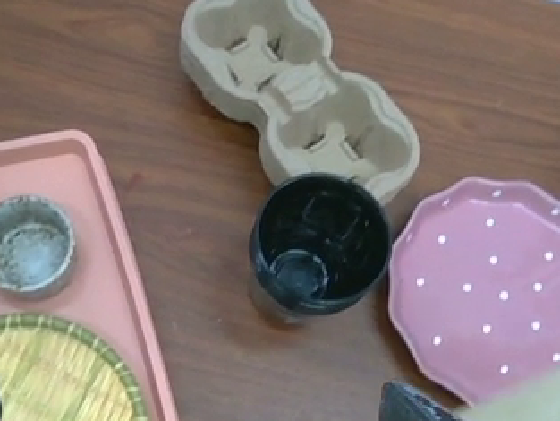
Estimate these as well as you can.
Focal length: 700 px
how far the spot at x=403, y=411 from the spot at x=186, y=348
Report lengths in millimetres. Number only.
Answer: 415
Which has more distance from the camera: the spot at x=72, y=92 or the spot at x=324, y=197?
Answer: spot at x=72, y=92
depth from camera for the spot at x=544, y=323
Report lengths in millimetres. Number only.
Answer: 576
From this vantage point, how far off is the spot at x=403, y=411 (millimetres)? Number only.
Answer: 132
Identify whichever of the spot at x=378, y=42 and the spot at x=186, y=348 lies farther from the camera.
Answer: spot at x=378, y=42
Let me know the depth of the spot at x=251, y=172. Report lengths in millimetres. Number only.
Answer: 596
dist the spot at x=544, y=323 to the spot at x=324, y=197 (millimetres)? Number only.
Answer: 231
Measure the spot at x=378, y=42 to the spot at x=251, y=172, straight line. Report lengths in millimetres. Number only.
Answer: 182
